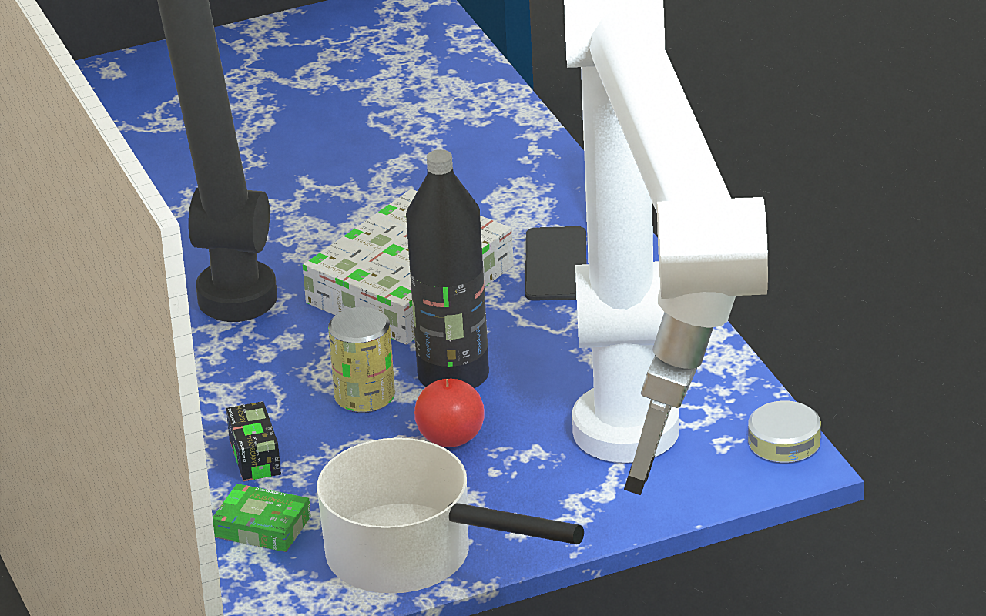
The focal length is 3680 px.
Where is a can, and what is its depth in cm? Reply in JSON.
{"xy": [784, 431], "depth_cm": 430.7}
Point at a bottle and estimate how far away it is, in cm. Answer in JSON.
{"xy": [447, 278], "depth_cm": 437.0}
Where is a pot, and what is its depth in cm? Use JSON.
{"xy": [407, 516], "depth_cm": 425.7}
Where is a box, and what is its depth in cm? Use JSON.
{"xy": [261, 517], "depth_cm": 422.7}
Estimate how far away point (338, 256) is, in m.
4.62
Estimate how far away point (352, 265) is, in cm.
460.1
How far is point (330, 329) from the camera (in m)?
4.40
